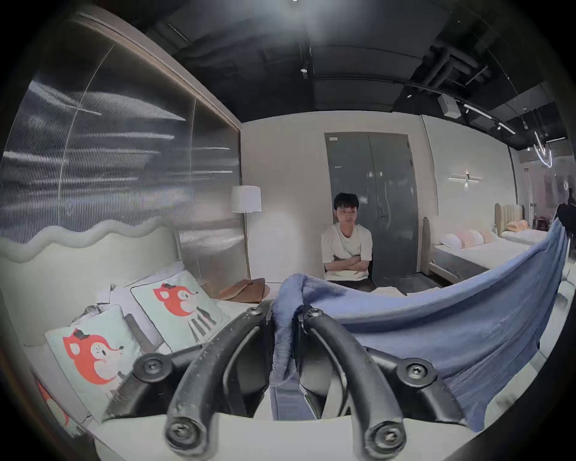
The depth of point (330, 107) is 2196 millimeters.
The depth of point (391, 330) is 118 millimeters.
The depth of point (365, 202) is 2333 millimeters.
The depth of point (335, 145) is 2313 millimeters.
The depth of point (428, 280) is 1987 millimeters.
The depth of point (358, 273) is 1269 millimeters.
